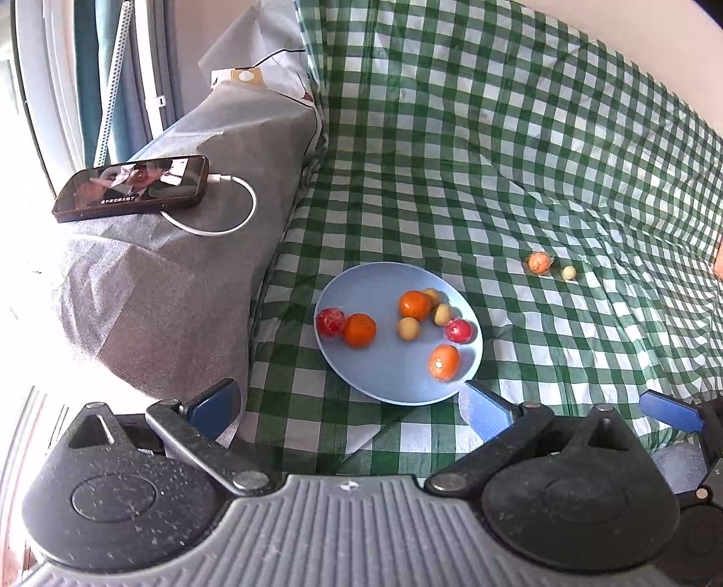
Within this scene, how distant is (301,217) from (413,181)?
24.7cm

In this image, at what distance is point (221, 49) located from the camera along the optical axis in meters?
0.517

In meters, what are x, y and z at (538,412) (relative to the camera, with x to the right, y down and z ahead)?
(0.057, 0.034, 0.087)

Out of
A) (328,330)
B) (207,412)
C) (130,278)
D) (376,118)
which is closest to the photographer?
(207,412)

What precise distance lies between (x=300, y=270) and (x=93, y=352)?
29.5 centimetres

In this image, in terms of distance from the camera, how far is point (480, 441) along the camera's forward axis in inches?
12.49

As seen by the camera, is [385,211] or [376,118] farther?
[376,118]

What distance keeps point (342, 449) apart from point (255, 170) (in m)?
0.313

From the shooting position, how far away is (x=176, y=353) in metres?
0.220

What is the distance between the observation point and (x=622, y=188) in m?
0.616

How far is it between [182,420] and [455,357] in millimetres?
307

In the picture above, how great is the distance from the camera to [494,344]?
39.8cm

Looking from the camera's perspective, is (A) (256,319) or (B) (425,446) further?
(A) (256,319)

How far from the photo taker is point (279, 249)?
45.4cm

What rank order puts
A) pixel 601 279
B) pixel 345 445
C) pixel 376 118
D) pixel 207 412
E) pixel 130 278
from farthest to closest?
pixel 376 118, pixel 601 279, pixel 345 445, pixel 130 278, pixel 207 412

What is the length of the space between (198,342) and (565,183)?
2.651 feet

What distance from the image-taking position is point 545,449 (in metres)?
0.080

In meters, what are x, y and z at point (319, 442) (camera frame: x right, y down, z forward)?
(-0.032, 0.136, 0.300)

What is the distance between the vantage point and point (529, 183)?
64.3cm

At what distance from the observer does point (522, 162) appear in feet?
2.084

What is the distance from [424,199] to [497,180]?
18.2 centimetres

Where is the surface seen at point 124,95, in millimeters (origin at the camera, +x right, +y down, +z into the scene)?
(-553, -497, 557)
